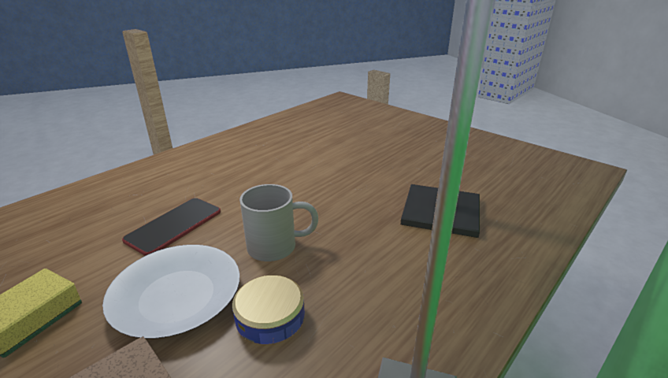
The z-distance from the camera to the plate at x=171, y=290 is 54cm.
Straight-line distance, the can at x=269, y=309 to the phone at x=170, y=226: 28cm.
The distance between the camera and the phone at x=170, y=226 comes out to 66cm.
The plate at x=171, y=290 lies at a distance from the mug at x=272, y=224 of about 16cm.
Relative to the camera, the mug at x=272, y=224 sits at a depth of 57cm.
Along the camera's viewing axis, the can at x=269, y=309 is 47cm out.
